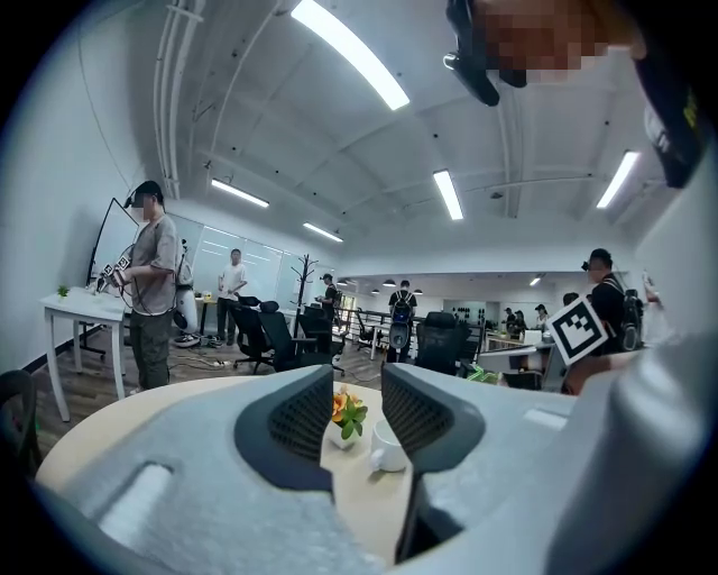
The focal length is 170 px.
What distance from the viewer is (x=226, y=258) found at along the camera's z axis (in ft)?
11.35

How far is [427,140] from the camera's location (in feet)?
6.82

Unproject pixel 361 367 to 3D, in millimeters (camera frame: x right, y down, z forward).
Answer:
(52, 1509, 2904)

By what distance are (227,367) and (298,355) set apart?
1.27 meters

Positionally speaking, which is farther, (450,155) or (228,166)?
(228,166)

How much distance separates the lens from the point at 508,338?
118.63 inches

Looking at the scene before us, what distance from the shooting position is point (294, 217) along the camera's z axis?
4728 millimetres

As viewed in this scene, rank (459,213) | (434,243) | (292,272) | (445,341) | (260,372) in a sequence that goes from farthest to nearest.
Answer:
(292,272) → (434,243) → (459,213) → (260,372) → (445,341)

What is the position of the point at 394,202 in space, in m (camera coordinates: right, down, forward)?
(0.890, -2.078, 3.971)

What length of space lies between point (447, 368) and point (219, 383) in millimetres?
1901

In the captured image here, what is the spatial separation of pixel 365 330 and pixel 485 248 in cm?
351.5

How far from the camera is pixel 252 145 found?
2.37m

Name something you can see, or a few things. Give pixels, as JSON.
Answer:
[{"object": "cup", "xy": [389, 448]}]

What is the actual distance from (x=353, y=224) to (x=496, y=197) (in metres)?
3.96

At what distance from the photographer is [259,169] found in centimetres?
293.4

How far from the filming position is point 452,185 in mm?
1903

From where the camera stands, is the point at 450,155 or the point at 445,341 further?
the point at 450,155

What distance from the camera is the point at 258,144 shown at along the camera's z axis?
93.04 inches
